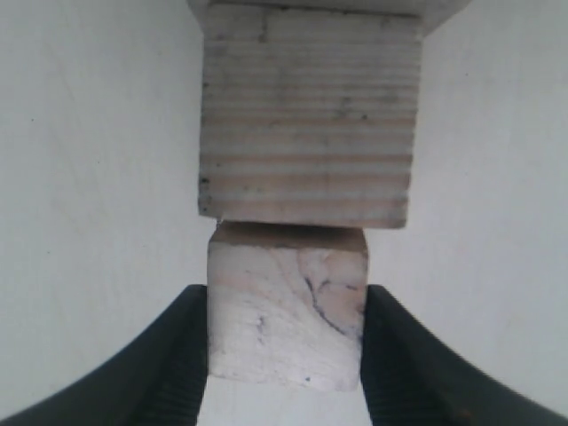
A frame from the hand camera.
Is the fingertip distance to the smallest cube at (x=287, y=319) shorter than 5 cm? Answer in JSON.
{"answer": true}

